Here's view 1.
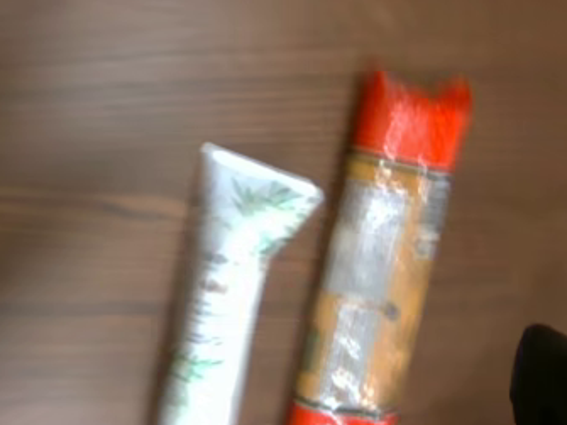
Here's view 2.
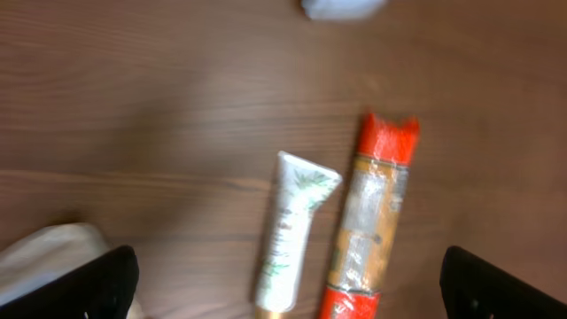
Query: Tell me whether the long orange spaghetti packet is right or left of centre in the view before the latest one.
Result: Right
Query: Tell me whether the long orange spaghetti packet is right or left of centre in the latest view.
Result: Right
